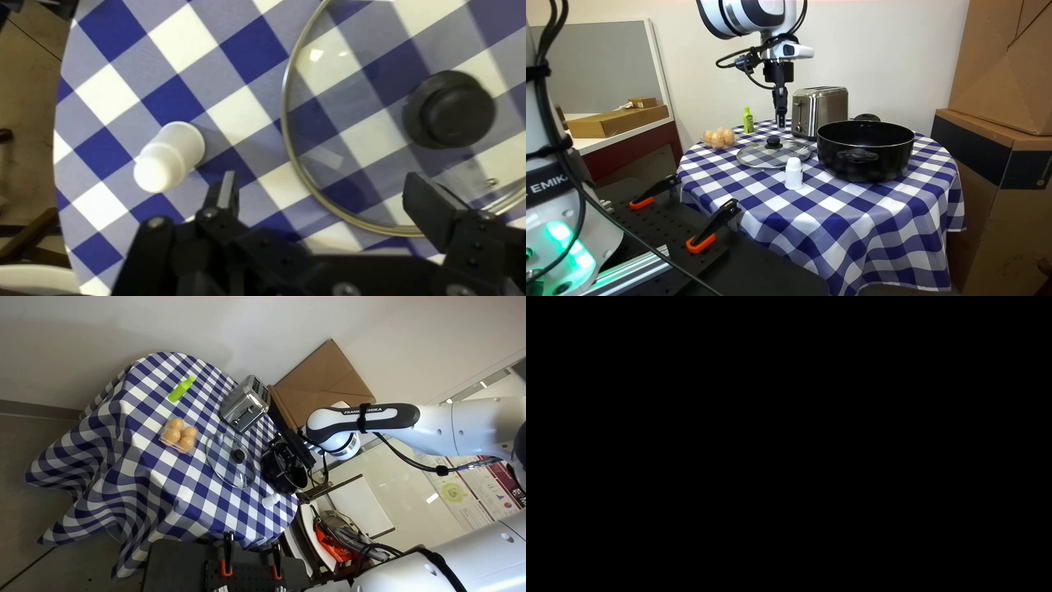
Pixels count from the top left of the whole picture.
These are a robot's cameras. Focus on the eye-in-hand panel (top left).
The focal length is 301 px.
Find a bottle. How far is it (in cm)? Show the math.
Pixel: (170, 156)
Edges: (150, 140), (187, 176)
Size in pixels = √((187 - 150)² + (176 - 140)²) = 52 px
Real size ≈ 4.1 cm
Distance = focal length · real size / size in pixels = 301 · 4.1 / 52 = 23.7 cm
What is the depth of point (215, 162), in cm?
29.9
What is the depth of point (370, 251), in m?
0.320
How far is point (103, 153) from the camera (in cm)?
30.6
